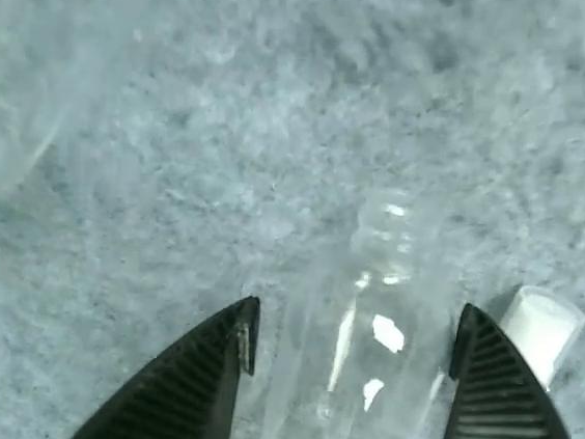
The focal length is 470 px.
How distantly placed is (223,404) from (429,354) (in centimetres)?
7.3

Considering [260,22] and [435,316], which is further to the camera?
[435,316]

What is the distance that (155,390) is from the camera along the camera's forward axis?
0.09m

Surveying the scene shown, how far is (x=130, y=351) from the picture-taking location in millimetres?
149

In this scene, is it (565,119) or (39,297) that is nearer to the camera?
(565,119)

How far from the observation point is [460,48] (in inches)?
4.23

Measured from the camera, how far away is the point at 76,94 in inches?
4.56

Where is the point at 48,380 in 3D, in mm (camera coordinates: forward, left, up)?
(155, 80, -53)

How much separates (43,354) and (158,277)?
1.96 inches

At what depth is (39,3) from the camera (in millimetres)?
108

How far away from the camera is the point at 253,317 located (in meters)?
0.12

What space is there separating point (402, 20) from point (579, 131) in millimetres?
52

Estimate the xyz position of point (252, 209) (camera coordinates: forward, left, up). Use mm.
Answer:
(126, 11, 3)

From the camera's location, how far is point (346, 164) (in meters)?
0.12

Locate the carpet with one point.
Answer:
[112,183]

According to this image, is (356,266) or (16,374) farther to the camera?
(16,374)

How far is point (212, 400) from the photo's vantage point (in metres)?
0.09

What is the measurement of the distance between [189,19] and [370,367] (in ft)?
0.37
